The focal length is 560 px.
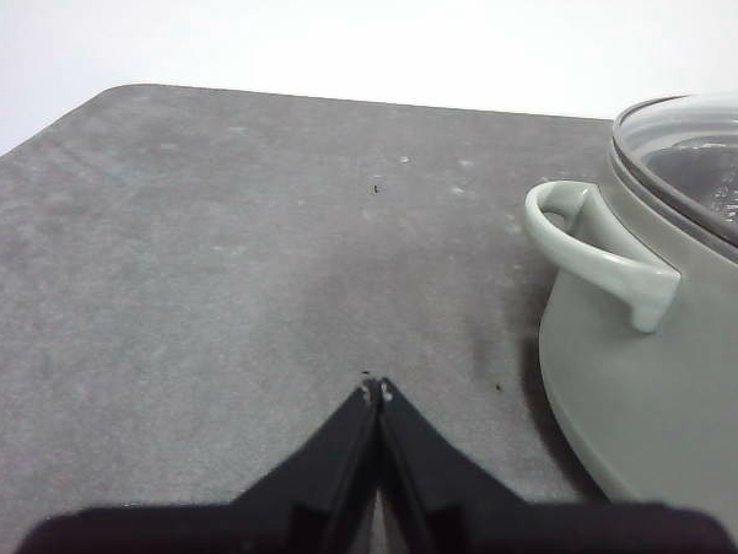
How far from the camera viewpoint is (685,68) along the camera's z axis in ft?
2.361

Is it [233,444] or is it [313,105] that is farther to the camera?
[313,105]

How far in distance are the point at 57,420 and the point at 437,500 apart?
0.815 feet

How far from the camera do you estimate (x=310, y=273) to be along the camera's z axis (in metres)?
0.384

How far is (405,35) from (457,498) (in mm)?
704

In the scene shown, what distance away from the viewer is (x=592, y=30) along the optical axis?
0.694 metres

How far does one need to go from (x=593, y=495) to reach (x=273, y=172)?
1.274 feet

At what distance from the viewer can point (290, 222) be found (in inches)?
17.48

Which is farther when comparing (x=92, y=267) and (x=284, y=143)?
(x=284, y=143)

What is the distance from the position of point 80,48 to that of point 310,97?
289 mm

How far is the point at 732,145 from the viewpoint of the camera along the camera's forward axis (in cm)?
30.3

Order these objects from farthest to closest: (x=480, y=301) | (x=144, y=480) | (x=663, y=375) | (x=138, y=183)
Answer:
1. (x=138, y=183)
2. (x=480, y=301)
3. (x=144, y=480)
4. (x=663, y=375)

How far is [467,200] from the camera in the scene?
49.3 cm

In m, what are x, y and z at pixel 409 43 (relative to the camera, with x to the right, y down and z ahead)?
(0.051, -0.292, 0.703)

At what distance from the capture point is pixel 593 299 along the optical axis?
0.225 metres

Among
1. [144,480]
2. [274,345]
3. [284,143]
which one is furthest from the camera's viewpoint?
[284,143]

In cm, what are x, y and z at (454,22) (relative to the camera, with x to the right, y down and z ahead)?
(10.6, -31.2, 69.0)

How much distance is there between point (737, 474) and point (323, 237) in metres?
0.307

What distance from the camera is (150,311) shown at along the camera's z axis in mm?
339

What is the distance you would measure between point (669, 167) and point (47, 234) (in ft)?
1.334

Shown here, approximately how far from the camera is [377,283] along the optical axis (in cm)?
37.8

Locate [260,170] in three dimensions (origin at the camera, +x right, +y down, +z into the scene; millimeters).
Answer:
(-102, -101, 528)

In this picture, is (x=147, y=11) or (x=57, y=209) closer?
(x=57, y=209)
